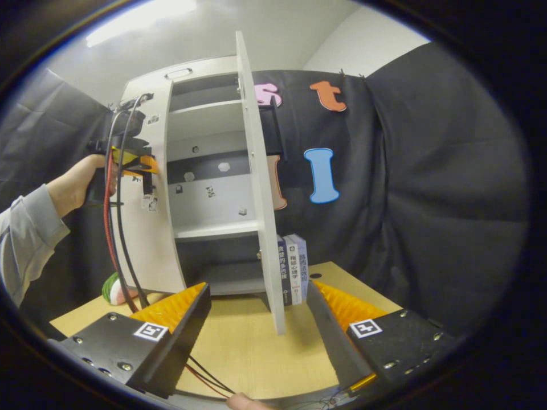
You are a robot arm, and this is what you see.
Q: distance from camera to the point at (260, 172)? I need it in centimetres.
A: 22.0 cm.
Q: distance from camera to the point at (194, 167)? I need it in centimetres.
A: 65.7 cm.
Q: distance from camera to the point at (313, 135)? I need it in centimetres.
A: 77.6 cm.
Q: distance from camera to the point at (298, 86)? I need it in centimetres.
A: 77.6 cm.
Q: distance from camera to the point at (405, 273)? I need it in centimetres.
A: 68.2 cm.
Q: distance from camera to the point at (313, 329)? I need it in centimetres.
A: 33.9 cm.
